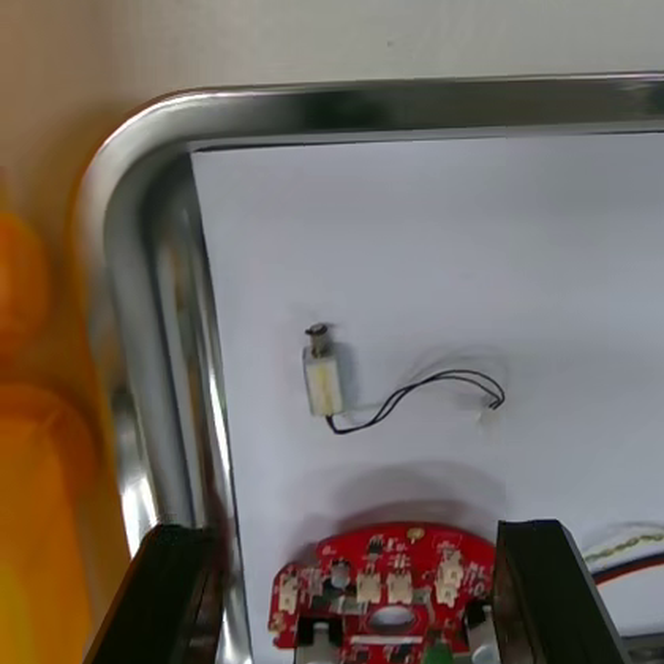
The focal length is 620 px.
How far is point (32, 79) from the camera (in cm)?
17.1
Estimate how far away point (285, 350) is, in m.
0.201
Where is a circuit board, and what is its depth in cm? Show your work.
Pixel: (388, 599)
Edge pixels: (272, 593), (469, 604)
Apparent size = sqrt((469 - 272)**2 + (604 - 593)**2) = 197 px
Real size ~ 7.3 cm
Distance from the camera = focal length * real size / apparent size = 620 * 7.3 / 197 = 23.0 cm
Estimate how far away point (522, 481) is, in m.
0.226
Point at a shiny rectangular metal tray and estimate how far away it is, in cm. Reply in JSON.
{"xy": [138, 230], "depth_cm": 16.5}
